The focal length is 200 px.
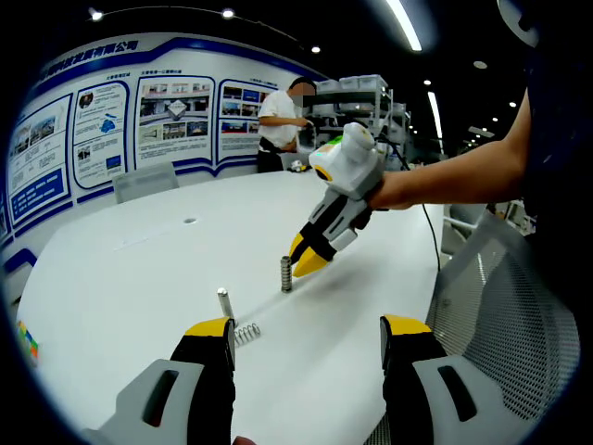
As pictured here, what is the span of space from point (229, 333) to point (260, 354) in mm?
124

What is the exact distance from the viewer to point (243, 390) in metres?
0.136

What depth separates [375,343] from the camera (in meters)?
0.195

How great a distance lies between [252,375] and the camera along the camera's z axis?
0.509 feet

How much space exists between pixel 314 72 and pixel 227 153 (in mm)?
2325

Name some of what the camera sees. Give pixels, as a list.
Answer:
- grey mesh office chair [506, 306]

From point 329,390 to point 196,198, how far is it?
31.50 inches

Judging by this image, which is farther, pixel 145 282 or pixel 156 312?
pixel 145 282

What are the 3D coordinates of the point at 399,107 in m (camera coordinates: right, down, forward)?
(1.487, -1.839, 2.300)

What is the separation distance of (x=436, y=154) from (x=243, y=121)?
165.43 inches

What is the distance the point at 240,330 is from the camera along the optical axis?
20.8 centimetres

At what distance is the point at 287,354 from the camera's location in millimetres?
184

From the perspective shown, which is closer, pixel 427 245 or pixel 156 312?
pixel 156 312

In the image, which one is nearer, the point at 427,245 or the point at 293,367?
the point at 293,367

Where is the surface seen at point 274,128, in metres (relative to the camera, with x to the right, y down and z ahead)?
(-0.229, -0.832, 1.482)

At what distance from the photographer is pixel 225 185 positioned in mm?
963

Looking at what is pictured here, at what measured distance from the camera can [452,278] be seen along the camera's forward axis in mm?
271

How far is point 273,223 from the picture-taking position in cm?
51.5
